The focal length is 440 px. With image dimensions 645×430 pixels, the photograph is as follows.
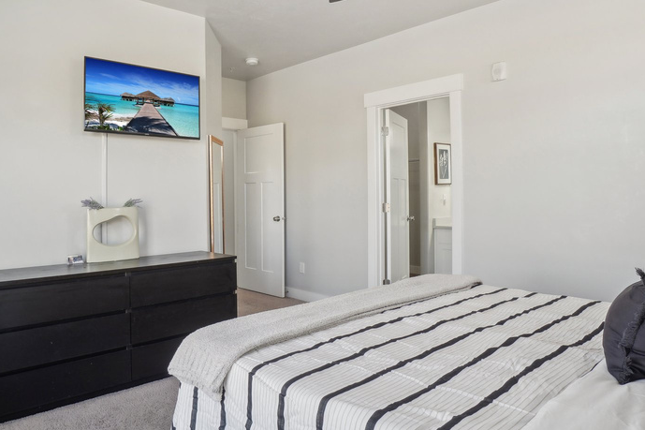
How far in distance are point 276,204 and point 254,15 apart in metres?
2.09

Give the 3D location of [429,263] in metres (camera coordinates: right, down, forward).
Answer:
(1.31, 0.60, 5.64)

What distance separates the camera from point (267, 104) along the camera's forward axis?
5026 millimetres

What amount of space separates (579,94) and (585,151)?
38 cm

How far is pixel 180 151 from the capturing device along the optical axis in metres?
3.42

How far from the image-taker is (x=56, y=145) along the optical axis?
9.16ft

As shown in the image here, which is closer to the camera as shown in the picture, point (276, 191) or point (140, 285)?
point (140, 285)

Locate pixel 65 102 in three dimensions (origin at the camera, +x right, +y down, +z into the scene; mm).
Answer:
(-1733, -757, 2821)

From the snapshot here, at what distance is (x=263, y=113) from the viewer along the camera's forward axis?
507 cm

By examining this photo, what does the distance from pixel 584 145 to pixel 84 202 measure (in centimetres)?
336

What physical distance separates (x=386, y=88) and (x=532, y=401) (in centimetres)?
330

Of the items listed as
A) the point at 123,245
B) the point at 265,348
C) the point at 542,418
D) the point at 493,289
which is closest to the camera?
the point at 542,418

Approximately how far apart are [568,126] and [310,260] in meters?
2.64

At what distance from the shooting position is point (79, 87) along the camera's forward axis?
2874mm

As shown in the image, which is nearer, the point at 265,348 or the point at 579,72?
the point at 265,348

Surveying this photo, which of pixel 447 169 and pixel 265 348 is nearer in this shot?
pixel 265 348

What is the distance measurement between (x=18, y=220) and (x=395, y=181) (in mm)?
3176

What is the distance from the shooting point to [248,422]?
1.23m

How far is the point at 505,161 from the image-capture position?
338cm

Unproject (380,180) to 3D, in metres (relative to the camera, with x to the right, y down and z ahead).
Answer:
(0.52, -0.32, 4.13)

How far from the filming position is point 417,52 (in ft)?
12.5

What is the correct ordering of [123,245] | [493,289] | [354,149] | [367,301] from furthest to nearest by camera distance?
[354,149] → [123,245] → [493,289] → [367,301]

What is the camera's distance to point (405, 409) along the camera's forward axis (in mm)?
1046
